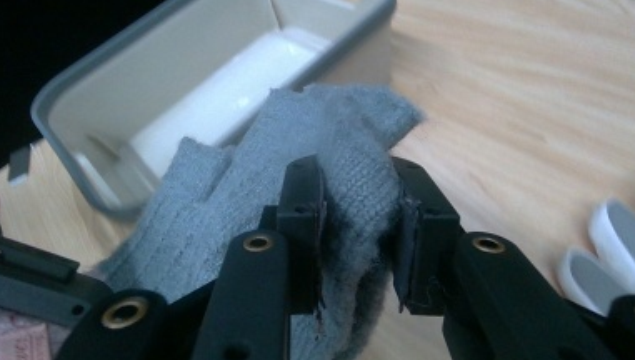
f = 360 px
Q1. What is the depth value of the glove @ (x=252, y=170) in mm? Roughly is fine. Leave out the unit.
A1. 140

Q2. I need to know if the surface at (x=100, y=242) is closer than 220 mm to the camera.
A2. no

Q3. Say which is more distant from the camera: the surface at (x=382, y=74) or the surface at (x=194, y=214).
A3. surface at (x=382, y=74)

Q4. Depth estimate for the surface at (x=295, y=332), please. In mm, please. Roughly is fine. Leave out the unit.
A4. 94

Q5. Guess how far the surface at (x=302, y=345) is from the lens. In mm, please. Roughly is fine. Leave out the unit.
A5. 94

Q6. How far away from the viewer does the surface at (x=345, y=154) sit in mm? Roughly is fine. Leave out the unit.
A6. 103

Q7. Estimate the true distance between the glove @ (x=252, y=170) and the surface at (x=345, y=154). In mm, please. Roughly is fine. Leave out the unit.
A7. 50

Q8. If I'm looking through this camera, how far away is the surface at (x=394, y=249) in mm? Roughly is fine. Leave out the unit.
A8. 91

